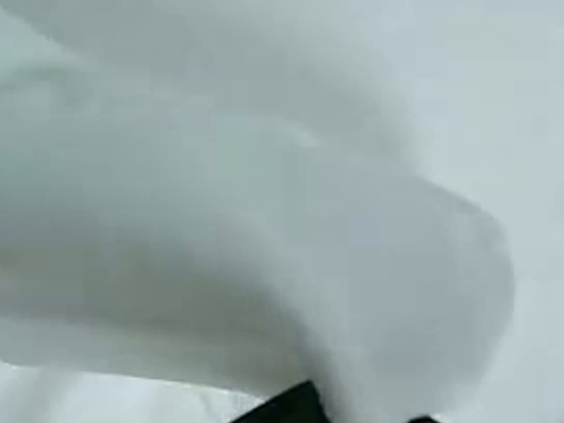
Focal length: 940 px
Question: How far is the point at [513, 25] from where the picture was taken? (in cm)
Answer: around 27.7 centimeters

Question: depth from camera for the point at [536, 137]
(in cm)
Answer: around 27.4 centimeters

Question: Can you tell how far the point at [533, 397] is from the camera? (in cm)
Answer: around 26.8 centimeters

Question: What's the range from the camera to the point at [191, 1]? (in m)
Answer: around 0.269 meters

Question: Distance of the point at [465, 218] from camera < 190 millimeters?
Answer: nope

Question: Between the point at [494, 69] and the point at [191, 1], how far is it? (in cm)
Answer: around 8.9 centimeters

